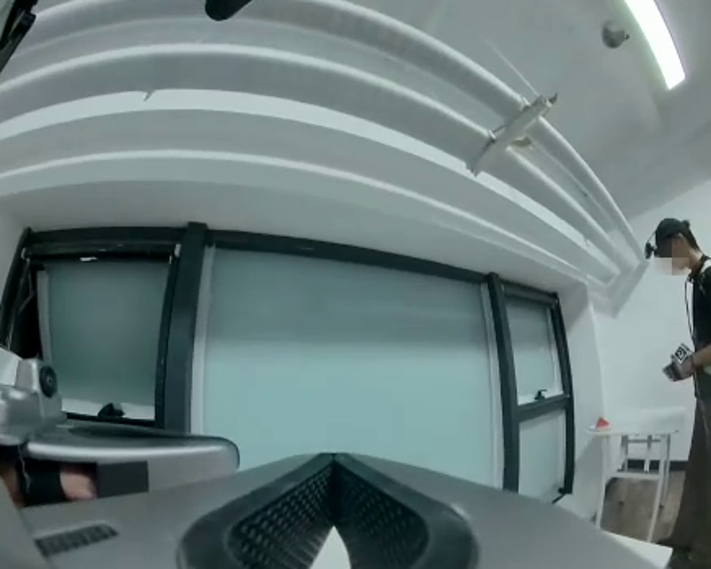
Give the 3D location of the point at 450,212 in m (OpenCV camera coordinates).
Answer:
(0.449, -0.346, 1.157)

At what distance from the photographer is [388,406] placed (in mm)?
1045

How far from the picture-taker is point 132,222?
802mm

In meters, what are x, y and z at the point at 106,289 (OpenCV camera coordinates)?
(-1.143, -0.038, 0.832)

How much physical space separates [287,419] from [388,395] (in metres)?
0.479

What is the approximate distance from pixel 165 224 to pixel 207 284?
321 millimetres

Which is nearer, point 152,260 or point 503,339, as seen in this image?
point 152,260

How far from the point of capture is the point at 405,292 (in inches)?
51.13

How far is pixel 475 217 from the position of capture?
125.1cm

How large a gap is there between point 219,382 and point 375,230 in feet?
2.967

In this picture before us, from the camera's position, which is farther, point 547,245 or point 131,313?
point 547,245

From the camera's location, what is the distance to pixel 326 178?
935 millimetres

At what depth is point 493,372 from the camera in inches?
53.53

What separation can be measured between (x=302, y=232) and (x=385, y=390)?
2.644 ft

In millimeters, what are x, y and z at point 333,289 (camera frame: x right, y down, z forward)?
(-101, 21, 1143)

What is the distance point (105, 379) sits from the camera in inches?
28.66

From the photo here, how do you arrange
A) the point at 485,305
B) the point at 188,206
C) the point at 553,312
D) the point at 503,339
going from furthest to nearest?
the point at 553,312
the point at 485,305
the point at 503,339
the point at 188,206

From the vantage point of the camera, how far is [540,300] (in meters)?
1.749

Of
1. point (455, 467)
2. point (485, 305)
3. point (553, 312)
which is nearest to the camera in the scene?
point (455, 467)

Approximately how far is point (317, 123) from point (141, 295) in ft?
3.402

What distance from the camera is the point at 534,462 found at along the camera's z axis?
131.9cm

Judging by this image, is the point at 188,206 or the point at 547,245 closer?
the point at 188,206

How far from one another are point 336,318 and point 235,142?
0.819 meters
